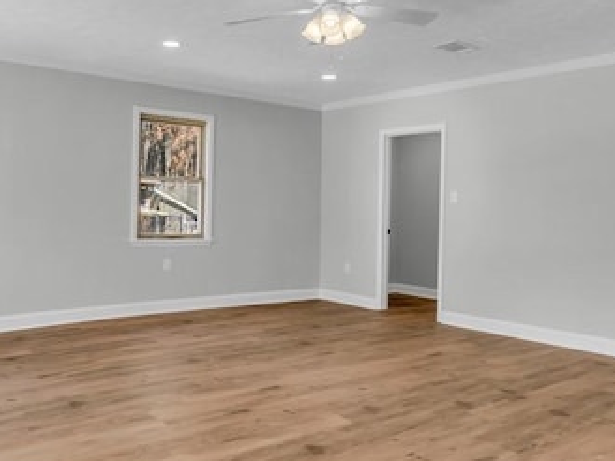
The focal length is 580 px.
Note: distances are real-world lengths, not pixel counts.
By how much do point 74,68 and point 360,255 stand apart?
3.97 meters

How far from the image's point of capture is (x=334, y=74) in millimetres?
5829

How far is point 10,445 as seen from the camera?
2.70 m

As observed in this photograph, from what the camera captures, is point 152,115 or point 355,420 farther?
point 152,115

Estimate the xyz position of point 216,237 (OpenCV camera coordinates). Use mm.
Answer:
(-1059, 71, 6583)

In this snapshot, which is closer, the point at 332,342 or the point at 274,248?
the point at 332,342

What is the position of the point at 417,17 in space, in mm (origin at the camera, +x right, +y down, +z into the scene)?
(589, -1197, 3377)

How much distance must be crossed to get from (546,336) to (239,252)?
3151mm

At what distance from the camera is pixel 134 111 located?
5734 millimetres

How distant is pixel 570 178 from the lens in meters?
5.65

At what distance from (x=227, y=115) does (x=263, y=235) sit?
59.5 inches

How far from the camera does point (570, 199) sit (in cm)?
566

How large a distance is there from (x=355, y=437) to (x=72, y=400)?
1.66 meters

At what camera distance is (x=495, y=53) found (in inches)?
204

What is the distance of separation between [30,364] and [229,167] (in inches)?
132

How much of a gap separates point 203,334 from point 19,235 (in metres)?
1.92

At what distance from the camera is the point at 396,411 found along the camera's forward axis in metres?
3.65

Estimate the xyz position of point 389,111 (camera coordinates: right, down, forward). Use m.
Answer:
(0.89, -1.38, 6.93)

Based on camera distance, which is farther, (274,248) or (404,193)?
(404,193)

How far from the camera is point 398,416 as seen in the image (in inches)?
140

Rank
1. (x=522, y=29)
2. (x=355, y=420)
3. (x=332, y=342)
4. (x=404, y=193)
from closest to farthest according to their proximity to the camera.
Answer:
(x=355, y=420), (x=522, y=29), (x=332, y=342), (x=404, y=193)

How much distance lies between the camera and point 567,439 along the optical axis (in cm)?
343

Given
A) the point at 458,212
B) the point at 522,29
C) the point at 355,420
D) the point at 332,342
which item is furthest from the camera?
the point at 458,212
